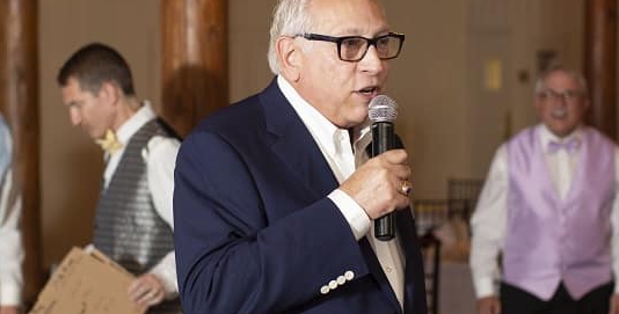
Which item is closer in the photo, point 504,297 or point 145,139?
point 145,139

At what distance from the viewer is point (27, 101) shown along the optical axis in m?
8.14

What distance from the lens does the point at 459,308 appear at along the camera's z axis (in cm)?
664

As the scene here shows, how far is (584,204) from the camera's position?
506 centimetres

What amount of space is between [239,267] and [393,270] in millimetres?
417

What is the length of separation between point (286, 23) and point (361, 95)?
0.66 feet

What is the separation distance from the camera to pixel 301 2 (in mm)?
2518

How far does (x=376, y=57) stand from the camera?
2.48 meters

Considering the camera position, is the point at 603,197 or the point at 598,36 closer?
the point at 603,197

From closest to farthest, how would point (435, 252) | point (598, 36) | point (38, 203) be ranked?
point (435, 252)
point (38, 203)
point (598, 36)

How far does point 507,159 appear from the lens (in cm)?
520

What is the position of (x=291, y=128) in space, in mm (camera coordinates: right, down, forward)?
(-35, -56, 2554)

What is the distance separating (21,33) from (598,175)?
13.7ft

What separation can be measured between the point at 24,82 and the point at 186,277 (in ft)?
19.5

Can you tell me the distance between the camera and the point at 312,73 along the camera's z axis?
252 centimetres

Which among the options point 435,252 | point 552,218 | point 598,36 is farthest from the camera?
point 598,36

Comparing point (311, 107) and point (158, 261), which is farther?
point (158, 261)

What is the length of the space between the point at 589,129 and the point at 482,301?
0.80 metres

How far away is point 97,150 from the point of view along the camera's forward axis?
12214 millimetres

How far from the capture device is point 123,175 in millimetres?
3910

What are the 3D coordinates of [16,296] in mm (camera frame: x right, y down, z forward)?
(-1001, 476, 4536)

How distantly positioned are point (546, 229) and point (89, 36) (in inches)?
316

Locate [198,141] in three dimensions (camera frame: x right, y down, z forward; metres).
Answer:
(-0.21, -0.03, 2.50)
